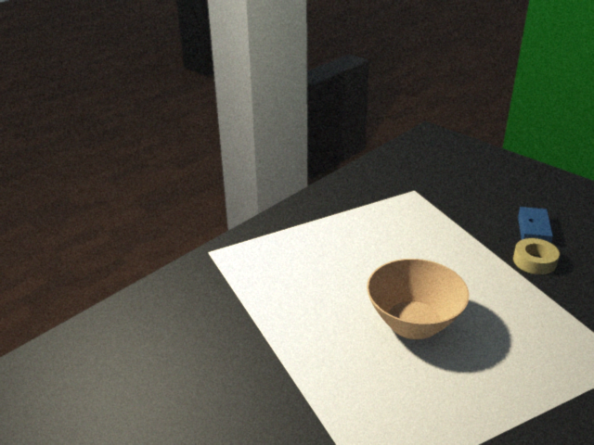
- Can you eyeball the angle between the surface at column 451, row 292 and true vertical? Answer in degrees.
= 28
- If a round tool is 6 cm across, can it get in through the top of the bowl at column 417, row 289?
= Yes
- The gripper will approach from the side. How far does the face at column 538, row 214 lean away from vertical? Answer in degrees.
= 89
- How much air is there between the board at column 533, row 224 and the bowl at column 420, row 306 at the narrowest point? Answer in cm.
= 18
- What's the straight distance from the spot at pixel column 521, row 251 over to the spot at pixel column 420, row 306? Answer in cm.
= 18
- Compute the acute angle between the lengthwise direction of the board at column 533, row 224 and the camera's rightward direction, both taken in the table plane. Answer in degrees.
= 79
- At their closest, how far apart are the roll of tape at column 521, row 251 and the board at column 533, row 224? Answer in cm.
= 1
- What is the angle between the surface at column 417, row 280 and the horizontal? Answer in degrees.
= 60
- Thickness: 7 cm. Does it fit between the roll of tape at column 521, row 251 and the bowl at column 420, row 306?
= Yes
